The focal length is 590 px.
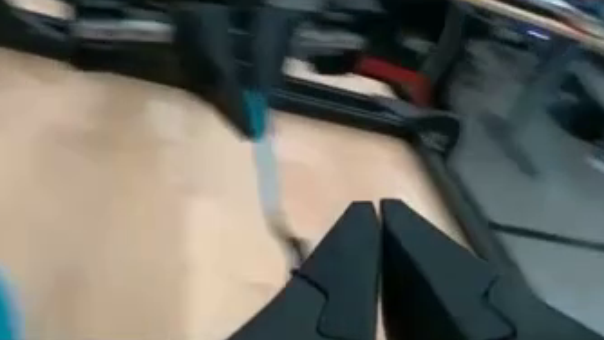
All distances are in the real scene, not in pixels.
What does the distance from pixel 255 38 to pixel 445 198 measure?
1.426 feet

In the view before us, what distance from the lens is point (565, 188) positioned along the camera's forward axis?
3049 millimetres

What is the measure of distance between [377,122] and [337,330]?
0.73 metres

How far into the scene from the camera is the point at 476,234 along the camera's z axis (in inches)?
25.10

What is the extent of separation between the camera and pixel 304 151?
0.68 m

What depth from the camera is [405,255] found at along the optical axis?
0.269 feet

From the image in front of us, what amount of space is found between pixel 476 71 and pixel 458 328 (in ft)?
13.74

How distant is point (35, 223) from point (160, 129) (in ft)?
0.62

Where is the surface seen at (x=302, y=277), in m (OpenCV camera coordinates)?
(0.000, 0.013, 0.074)

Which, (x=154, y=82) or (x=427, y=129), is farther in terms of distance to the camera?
(x=427, y=129)

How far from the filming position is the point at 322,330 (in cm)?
6.2

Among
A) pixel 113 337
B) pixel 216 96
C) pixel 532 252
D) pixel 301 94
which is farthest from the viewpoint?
pixel 532 252

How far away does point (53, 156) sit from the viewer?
20.47 inches

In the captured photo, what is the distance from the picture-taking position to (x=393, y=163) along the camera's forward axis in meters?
0.73

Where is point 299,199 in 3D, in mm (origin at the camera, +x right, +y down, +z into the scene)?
(-3, 29, 597)

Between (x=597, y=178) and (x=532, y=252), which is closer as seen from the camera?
(x=532, y=252)

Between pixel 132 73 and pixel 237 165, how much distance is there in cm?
18.2

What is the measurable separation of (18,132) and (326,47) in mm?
319

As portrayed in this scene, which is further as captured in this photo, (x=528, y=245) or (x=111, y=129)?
(x=528, y=245)

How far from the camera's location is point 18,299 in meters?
0.39

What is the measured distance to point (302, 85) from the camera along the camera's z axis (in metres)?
0.79

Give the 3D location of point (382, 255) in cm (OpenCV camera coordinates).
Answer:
(1.2, 1.2, 8.5)

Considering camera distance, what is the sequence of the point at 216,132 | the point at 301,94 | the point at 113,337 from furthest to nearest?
the point at 301,94 → the point at 216,132 → the point at 113,337
